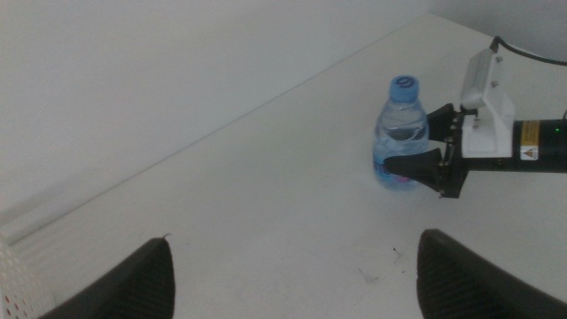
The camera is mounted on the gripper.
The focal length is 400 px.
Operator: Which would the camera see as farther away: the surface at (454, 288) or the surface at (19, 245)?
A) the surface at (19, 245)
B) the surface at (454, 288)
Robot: A)
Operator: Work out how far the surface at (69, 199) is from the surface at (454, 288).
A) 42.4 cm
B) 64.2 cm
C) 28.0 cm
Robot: B)
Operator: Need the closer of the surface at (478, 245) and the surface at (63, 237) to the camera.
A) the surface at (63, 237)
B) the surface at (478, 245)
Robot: B)
